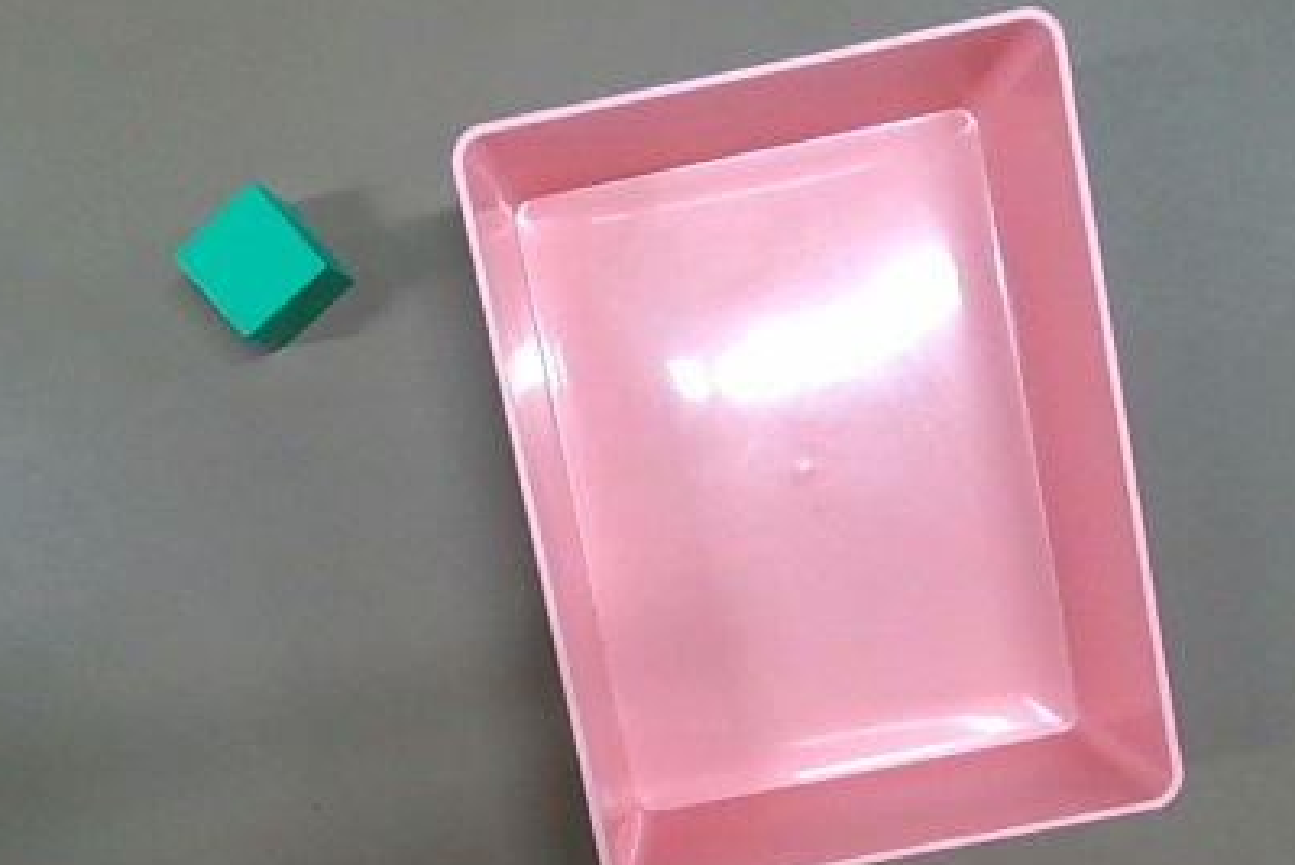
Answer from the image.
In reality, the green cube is 6.0 cm wide.
